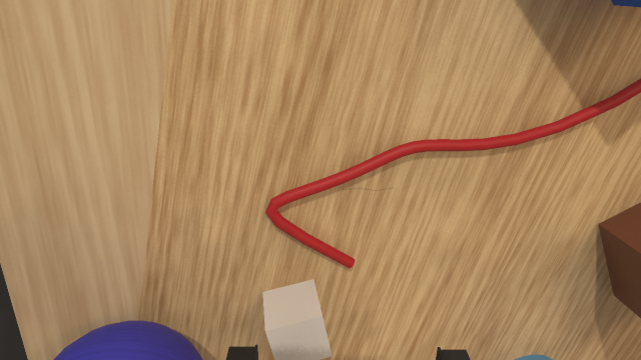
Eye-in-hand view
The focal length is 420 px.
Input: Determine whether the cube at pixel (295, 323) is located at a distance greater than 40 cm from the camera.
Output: no
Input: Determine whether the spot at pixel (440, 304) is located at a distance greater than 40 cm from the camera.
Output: no
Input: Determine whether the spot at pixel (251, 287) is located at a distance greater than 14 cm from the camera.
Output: yes
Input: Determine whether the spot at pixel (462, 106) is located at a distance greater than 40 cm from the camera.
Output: no
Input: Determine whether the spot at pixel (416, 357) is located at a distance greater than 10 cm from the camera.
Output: yes
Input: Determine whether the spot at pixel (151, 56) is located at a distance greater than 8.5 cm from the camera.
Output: yes
